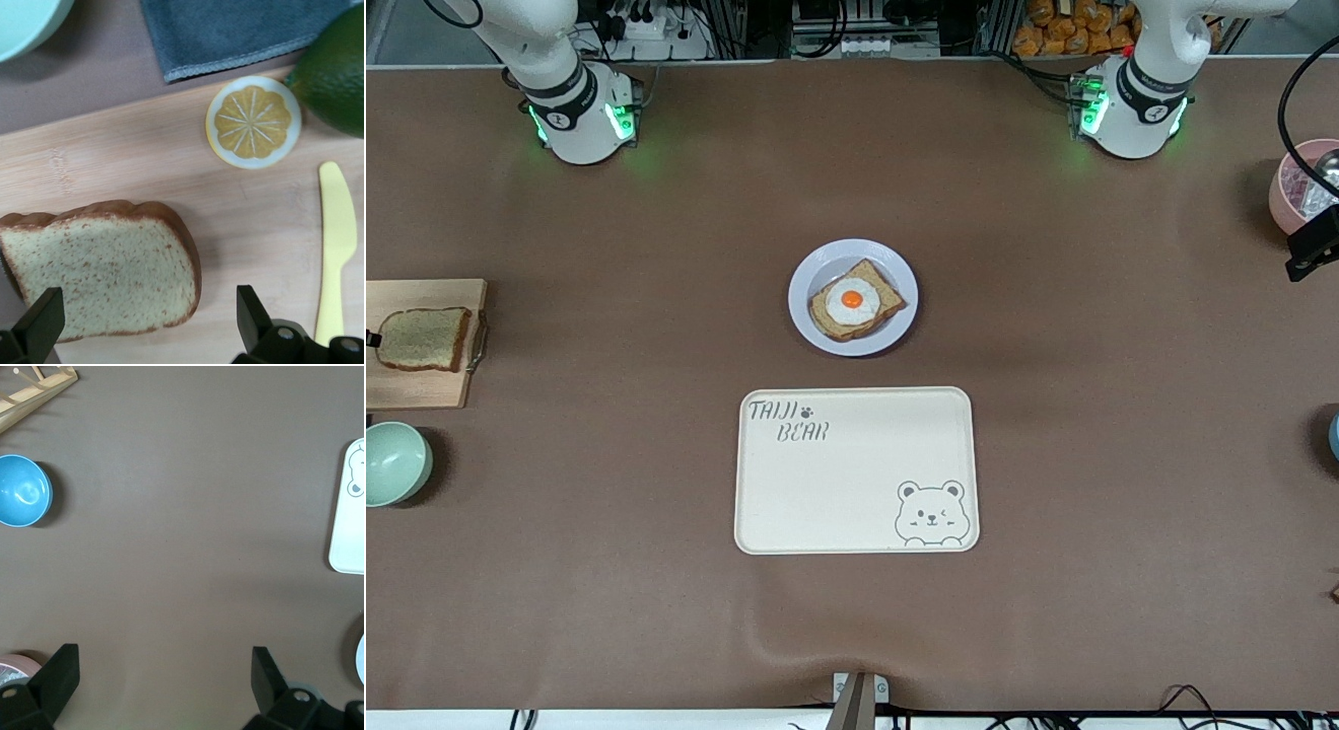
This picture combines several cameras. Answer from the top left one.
Could you estimate how far the plain brown slice at x=100, y=277 is from the fingertips of the gripper in mm? Answer: 73
